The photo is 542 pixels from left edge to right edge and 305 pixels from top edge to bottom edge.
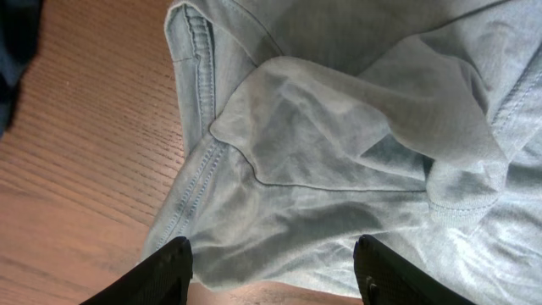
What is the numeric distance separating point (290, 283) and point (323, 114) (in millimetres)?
126

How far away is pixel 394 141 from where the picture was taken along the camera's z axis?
0.15m

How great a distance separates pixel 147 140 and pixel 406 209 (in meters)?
0.17

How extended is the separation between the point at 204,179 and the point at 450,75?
0.14 metres

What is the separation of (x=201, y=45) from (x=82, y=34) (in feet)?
0.21

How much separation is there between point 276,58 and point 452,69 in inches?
3.41

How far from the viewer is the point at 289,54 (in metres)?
0.15

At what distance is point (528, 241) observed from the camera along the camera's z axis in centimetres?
17.8

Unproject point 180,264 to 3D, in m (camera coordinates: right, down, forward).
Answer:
(-0.029, 0.035, 0.086)

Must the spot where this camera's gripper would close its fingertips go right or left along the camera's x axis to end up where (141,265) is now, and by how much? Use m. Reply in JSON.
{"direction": "left", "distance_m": 0.033}

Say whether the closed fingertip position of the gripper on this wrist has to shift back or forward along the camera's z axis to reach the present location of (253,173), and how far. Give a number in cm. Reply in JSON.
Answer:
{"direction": "forward", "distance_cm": 7.1}

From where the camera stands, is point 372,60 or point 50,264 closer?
point 372,60

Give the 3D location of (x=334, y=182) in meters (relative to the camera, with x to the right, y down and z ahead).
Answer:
(0.036, 0.017, 0.163)

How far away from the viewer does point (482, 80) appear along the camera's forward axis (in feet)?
0.47

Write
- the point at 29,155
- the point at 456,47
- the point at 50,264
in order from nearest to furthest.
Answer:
the point at 456,47 → the point at 29,155 → the point at 50,264

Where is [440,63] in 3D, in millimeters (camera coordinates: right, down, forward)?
(82, -44, 134)

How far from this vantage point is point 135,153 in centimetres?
16.9

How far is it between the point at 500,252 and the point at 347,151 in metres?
0.13

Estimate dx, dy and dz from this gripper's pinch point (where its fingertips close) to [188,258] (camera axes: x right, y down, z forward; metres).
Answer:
(-0.028, 0.003, -0.001)

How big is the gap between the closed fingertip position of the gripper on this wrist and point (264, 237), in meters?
0.09

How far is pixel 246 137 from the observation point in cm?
15.9

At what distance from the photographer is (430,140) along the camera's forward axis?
0.13 metres

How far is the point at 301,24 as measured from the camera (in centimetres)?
14.1

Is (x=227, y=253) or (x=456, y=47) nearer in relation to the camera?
(x=456, y=47)

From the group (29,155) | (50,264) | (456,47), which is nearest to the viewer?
(456,47)

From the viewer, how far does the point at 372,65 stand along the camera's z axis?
0.14m

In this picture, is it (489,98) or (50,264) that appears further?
(50,264)
